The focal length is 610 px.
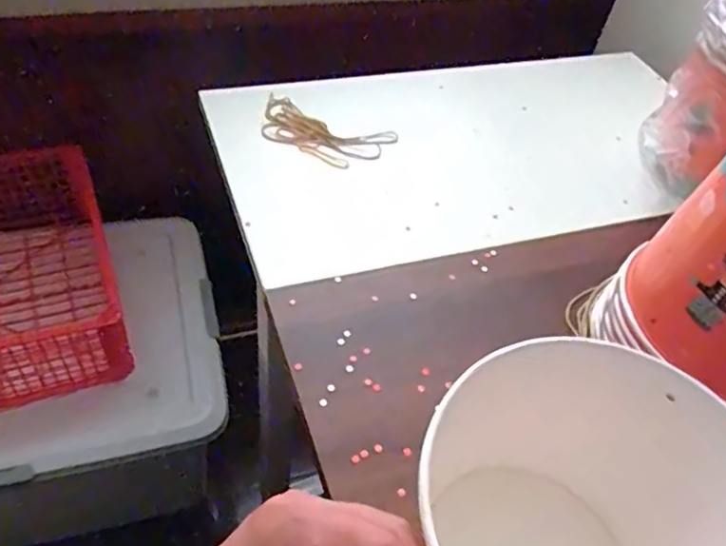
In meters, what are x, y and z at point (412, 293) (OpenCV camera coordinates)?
(0.040, 0.017, 0.497)

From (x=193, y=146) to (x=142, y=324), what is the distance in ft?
1.055

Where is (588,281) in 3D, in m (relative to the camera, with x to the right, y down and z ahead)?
(0.193, 0.007, 0.524)

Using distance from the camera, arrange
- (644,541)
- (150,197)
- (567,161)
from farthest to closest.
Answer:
(150,197) → (567,161) → (644,541)

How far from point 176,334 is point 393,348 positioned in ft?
2.277

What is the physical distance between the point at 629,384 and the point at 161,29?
0.762 meters

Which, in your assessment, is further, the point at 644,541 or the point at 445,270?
the point at 445,270

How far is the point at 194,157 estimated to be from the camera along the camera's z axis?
3.236 ft

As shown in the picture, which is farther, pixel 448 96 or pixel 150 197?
pixel 150 197

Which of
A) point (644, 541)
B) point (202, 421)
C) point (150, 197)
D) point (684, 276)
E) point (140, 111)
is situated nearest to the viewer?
point (644, 541)

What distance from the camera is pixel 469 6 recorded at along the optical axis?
3.485 ft

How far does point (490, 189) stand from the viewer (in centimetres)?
60.0

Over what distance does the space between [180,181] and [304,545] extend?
2.860ft

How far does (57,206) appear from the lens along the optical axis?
0.996 meters

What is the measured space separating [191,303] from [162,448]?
0.310 metres

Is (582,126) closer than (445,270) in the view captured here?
No

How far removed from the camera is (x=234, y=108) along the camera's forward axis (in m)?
0.643

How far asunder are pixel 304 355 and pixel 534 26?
0.884 meters

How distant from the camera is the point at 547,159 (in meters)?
0.648

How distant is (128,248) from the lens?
1.037 meters

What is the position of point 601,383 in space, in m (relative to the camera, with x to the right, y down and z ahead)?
(0.129, 0.060, 0.330)

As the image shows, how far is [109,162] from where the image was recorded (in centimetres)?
97.2

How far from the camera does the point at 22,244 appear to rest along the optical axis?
991mm
